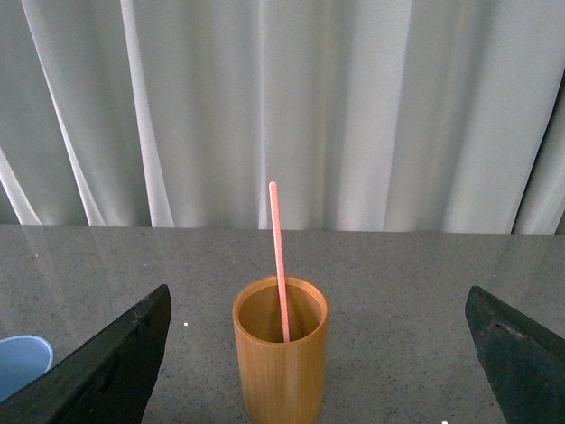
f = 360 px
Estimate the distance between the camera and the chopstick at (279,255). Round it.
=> 33 cm
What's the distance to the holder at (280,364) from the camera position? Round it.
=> 28 cm
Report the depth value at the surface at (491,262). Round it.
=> 57 cm
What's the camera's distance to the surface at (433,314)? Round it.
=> 47 cm
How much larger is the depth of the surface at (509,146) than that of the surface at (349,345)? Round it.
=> 13 cm
